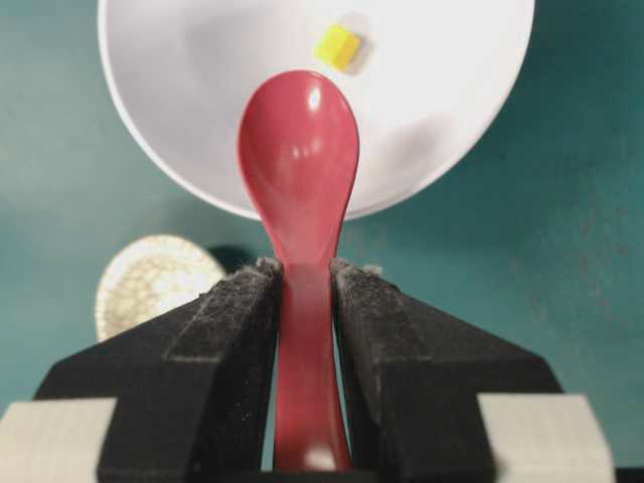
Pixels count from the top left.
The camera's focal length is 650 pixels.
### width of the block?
1.4 cm.

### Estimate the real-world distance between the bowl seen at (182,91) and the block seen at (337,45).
6.4 cm.

